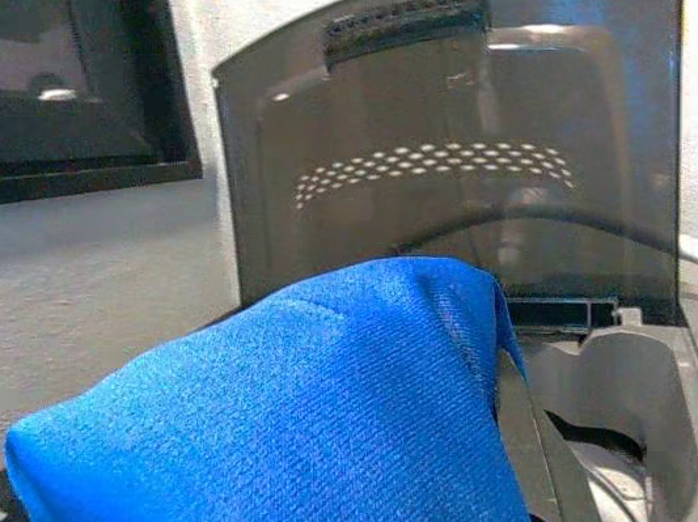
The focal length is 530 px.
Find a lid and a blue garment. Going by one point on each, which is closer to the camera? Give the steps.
Lid: pixel (422, 156), depth ≈ 46.7 cm
Blue garment: pixel (303, 448), depth ≈ 6.2 cm
Depths: 6.2 < 46.7
Closer: blue garment
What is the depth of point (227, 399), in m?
0.067
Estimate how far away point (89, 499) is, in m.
0.065
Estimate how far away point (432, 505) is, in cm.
6.1
